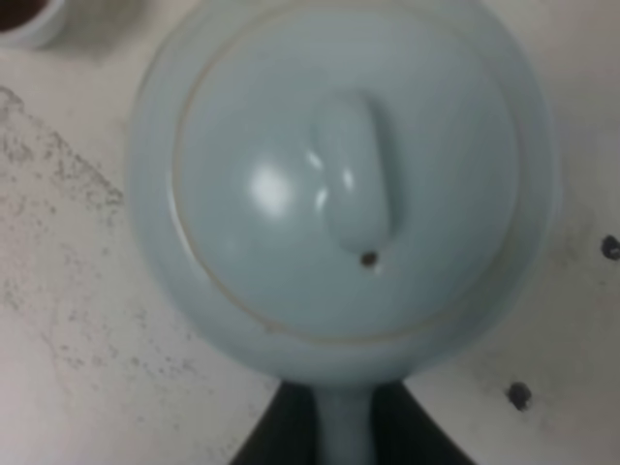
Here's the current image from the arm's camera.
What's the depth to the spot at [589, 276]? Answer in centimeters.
The depth is 24.0 cm.

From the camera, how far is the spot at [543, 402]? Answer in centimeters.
About 23.3 cm from the camera.

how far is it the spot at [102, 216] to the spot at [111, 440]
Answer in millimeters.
About 132 mm, straight-line.

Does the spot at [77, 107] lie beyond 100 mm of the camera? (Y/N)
Y

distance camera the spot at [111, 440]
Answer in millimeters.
Estimated at 106 mm.

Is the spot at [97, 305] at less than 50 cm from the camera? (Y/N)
Y

